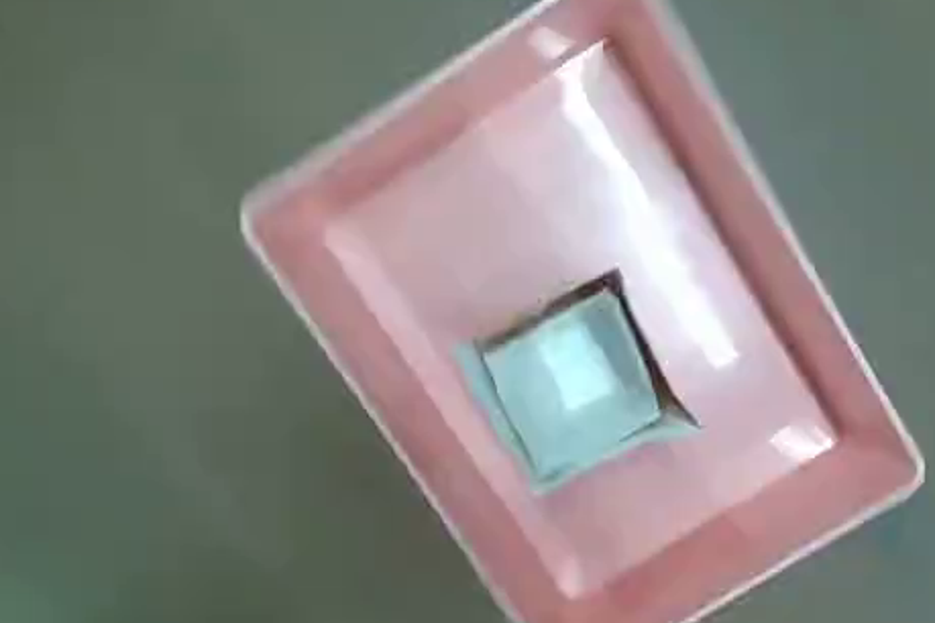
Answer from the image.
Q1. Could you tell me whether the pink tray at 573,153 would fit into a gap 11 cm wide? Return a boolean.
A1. false

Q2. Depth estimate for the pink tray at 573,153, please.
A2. The camera is 49 cm from the pink tray at 573,153.

